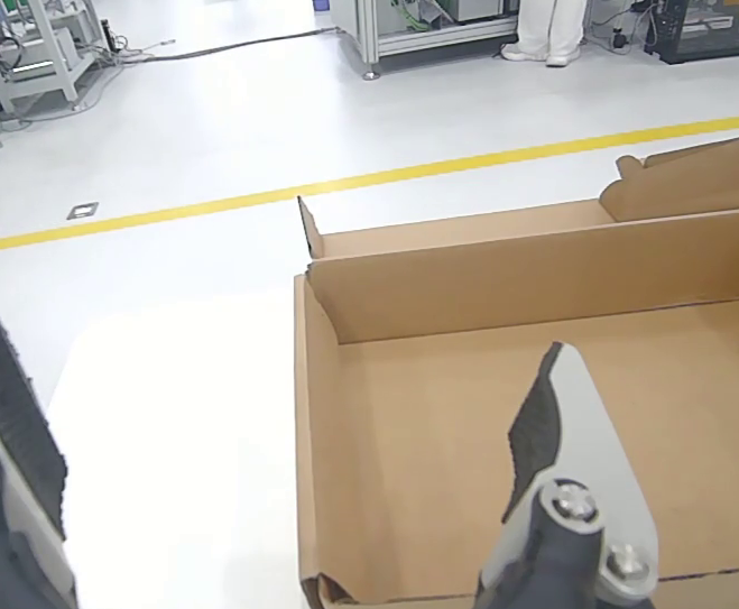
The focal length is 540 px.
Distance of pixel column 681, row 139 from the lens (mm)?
Somewhere near 2207 millimeters.
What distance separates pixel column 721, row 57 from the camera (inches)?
Its depth is about 111 inches.
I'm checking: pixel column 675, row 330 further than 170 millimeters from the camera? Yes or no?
yes
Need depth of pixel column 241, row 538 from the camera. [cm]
That's 29 centimeters.
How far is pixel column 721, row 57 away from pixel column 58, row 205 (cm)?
That's roughly 320 centimeters.
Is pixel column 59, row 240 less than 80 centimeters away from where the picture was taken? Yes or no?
no
